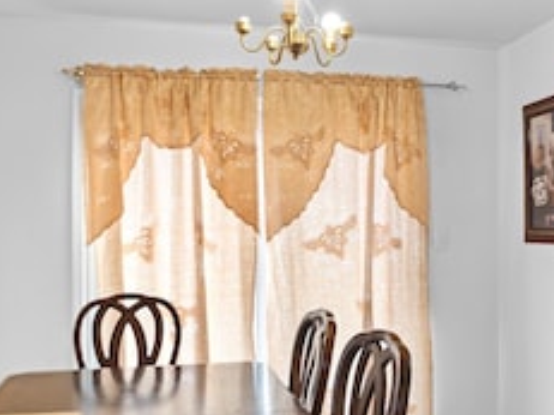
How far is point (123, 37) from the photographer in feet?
13.8

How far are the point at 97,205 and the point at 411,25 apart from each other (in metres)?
1.92

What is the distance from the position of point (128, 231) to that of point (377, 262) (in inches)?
54.2

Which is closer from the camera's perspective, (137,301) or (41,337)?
(137,301)

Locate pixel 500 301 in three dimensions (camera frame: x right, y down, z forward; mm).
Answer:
(1392, 583, 4394)

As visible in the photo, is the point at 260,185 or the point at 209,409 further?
the point at 260,185

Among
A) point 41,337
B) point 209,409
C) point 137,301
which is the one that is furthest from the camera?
point 41,337

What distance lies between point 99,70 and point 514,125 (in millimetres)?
2324

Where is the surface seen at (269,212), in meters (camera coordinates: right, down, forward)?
(-0.02, 0.03, 4.16)

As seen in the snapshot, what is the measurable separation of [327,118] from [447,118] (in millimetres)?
775

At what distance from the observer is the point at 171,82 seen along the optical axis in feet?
13.5

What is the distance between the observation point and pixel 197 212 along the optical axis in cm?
407

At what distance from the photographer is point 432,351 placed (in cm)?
430

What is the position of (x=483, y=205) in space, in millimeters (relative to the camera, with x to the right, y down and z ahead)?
(1284, -15, 4422)

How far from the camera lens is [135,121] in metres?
4.07

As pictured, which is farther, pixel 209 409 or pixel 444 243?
pixel 444 243

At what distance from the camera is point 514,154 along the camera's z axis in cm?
423

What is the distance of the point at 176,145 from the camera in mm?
4096

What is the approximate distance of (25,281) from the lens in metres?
4.08

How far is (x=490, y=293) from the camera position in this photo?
173 inches

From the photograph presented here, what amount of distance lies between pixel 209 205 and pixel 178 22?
989 millimetres

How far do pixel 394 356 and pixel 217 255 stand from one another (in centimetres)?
227

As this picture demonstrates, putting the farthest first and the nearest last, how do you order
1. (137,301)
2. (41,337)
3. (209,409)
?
1. (41,337)
2. (137,301)
3. (209,409)
